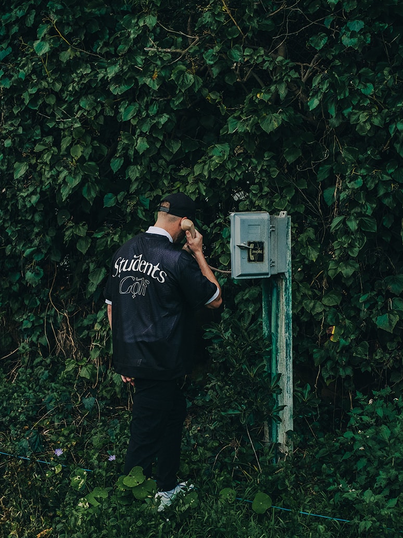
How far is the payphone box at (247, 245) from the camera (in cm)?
369.1
